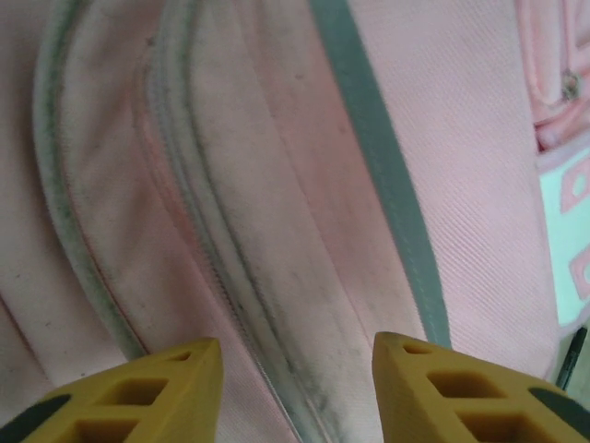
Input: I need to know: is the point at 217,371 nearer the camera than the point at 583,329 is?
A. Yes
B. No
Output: A. Yes
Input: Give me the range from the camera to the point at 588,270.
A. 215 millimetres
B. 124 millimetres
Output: A. 215 millimetres
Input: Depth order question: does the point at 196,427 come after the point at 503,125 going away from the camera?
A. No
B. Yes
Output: A. No
